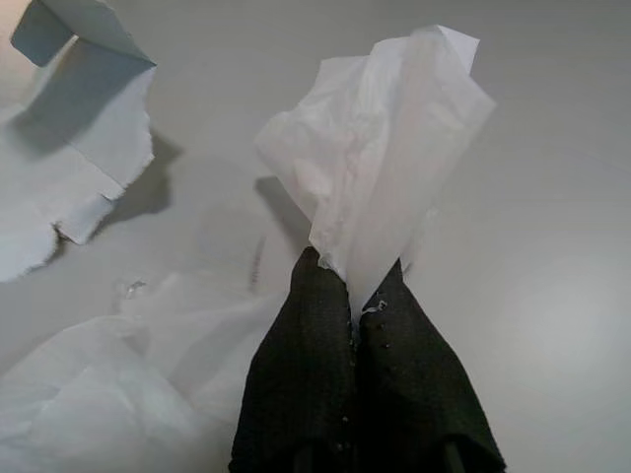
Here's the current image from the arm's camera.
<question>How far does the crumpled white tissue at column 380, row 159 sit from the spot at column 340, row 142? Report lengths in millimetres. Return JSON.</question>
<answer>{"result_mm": 13}</answer>
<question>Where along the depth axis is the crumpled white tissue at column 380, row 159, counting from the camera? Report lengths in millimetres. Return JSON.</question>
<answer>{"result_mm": 80}</answer>
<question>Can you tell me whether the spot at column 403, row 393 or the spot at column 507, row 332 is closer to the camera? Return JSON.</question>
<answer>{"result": "spot at column 403, row 393"}</answer>
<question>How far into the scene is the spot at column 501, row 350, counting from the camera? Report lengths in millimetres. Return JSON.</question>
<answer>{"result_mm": 98}</answer>
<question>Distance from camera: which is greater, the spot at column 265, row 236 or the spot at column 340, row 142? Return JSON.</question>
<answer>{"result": "spot at column 265, row 236"}</answer>
